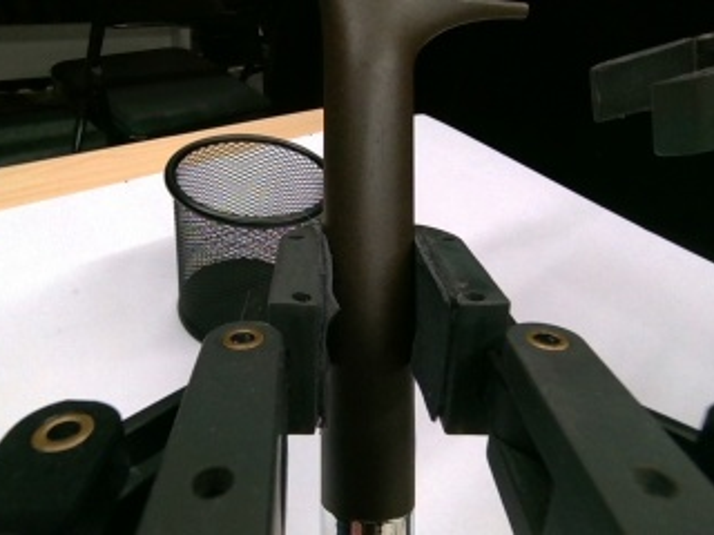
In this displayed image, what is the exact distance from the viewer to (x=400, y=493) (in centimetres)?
8.9

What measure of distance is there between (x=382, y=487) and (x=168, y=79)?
123.8 cm

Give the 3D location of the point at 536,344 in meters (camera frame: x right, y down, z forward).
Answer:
(0.023, 0.010, 0.064)

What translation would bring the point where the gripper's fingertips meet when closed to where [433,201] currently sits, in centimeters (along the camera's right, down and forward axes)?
(6.8, -6.5, 35.3)

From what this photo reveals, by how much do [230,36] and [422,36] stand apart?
2172mm

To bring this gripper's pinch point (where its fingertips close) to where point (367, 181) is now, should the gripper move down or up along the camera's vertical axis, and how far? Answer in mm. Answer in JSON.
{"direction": "up", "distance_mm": 17}

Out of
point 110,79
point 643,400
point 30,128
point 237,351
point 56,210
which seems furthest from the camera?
point 30,128

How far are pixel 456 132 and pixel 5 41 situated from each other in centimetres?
139.1

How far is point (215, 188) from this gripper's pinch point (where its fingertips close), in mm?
199

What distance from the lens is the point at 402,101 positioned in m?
0.091

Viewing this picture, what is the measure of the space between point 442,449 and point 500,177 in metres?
0.351

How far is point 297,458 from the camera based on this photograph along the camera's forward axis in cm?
24.2

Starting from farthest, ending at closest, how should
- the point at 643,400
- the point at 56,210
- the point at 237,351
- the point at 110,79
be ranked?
the point at 110,79, the point at 56,210, the point at 643,400, the point at 237,351

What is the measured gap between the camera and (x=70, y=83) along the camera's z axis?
1027mm

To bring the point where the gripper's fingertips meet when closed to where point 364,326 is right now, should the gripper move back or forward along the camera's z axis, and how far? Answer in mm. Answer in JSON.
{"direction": "back", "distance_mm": 22}

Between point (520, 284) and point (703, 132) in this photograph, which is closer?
point (703, 132)

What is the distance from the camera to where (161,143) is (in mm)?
501

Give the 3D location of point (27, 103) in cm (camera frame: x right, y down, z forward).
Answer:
(-126.8, -63.2, 179.4)

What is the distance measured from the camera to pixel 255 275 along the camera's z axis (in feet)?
0.819

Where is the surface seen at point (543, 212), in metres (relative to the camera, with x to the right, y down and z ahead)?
(0.184, -0.054, 0.488)

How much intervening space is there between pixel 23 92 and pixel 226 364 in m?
2.289

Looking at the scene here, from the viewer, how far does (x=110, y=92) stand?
40.06 inches

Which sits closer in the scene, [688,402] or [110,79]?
[688,402]

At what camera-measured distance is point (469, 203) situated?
1.557ft

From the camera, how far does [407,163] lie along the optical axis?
0.300ft

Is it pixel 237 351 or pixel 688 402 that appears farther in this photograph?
pixel 688 402
